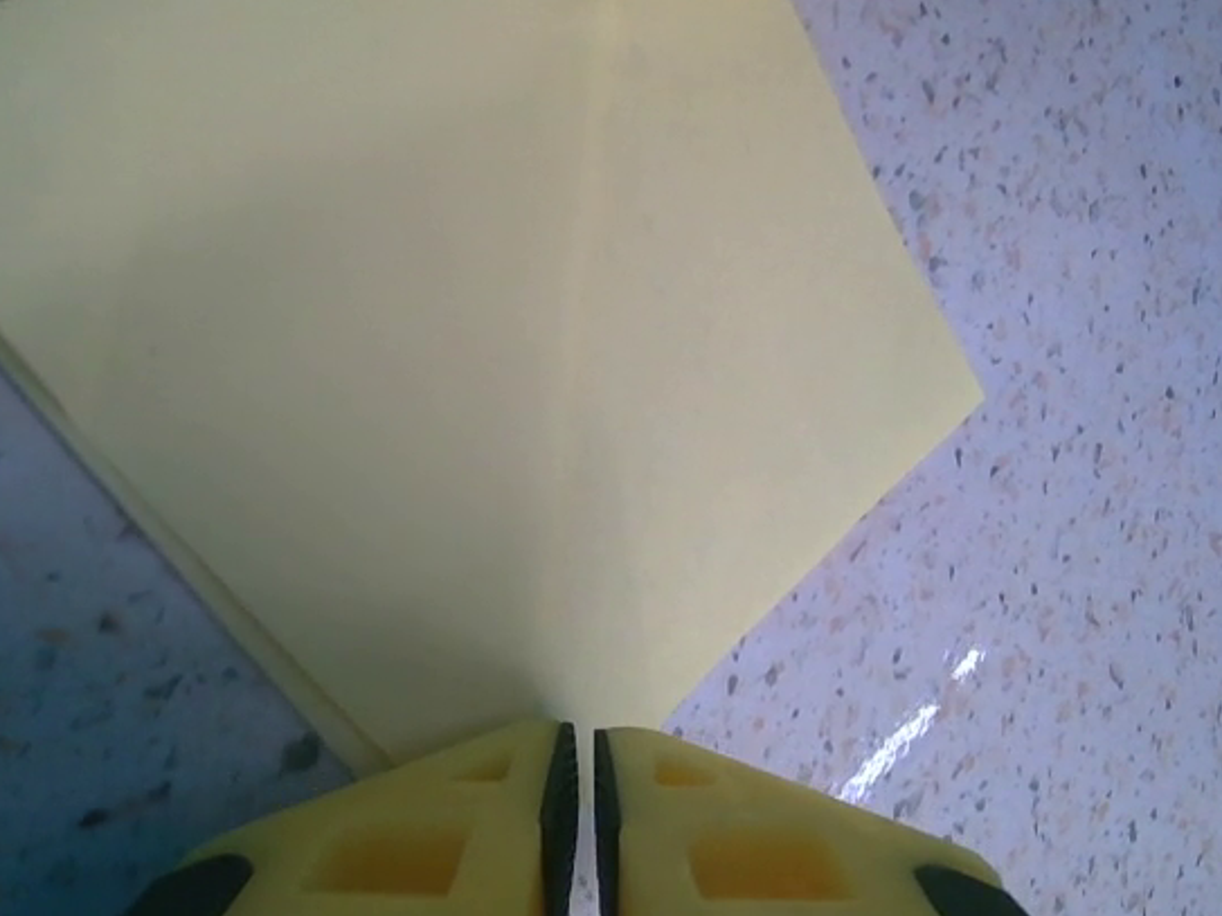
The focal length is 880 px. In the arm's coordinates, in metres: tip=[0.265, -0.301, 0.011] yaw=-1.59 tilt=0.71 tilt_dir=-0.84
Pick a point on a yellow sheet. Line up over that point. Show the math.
Yellow sheet: pixel (442, 255)
Where the gripper would land: (564, 758)
Gap right in the image: about -0.015 m
Gap up in the image: about 0.053 m
Image right, in the arm's axes = (cos(yaw), sin(yaw)) = (cos(-1.59), sin(-1.59)) = (-0.019, -1.000)
Image up, in the arm's axes = (-sin(yaw), cos(yaw)) = (1.000, -0.019)
Move = gap right * image right + gap up * image up = -0.015 * (-0.019, -1.000) + 0.053 * (1.000, -0.019) = (0.053, 0.014) m
New position = tip + move = (0.265, -0.301) + (0.053, 0.014) = (0.318, -0.287) m
Length of the move = sqrt(0.053^2 + 0.014^2) = 0.055 m
Lined up to begin with (within 0.02 m)? 0.055 >= 0.02, so no
